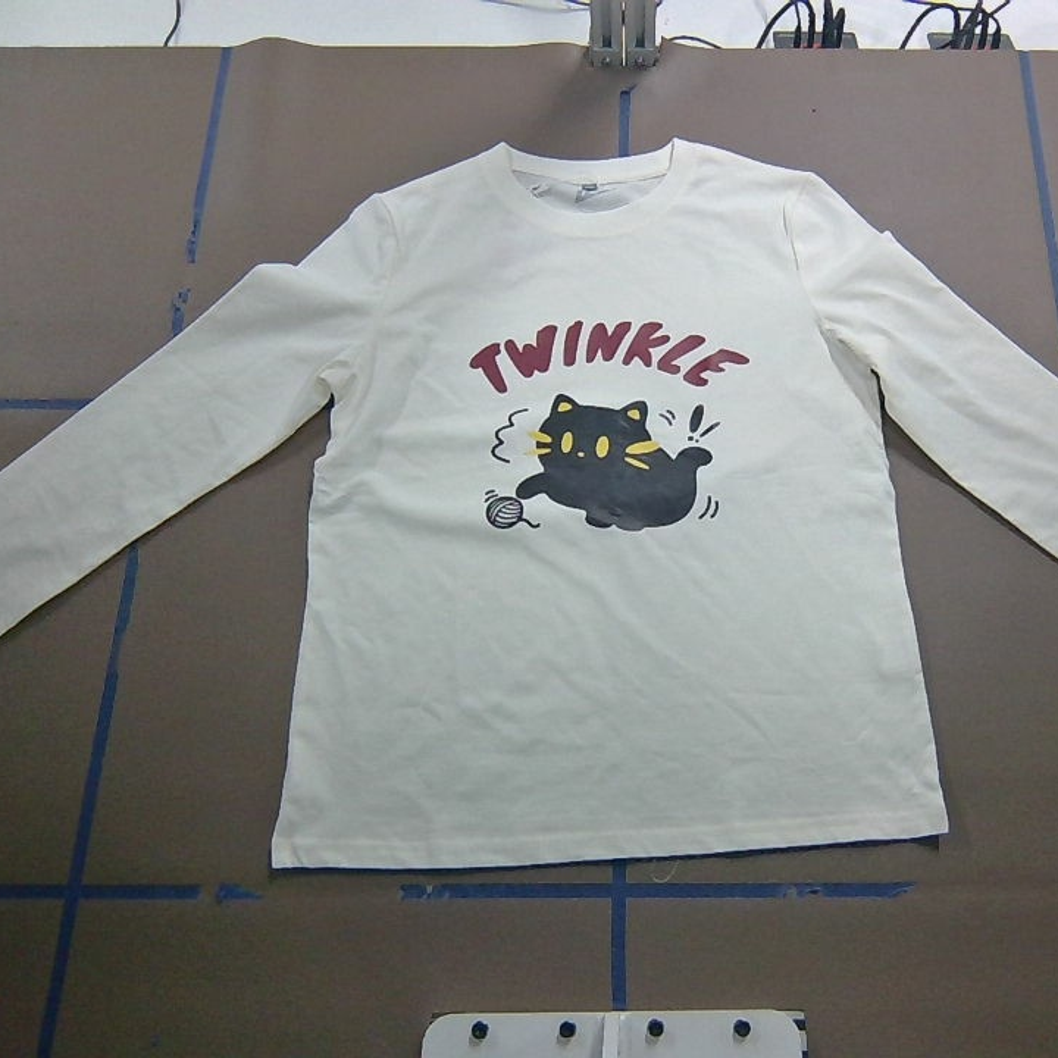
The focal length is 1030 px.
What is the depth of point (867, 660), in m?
0.82
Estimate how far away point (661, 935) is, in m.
0.75
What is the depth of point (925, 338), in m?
0.93
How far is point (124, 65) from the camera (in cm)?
103.2
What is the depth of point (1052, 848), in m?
0.77
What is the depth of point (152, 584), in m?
0.84
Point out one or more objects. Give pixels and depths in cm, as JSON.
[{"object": "aluminium frame post", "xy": [623, 34], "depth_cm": 99.0}]
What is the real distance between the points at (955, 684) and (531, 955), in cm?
38.6
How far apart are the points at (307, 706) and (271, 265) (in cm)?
40.7
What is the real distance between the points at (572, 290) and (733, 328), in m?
0.15
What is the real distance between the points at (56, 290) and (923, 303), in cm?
78.8
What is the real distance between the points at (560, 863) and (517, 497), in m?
0.30
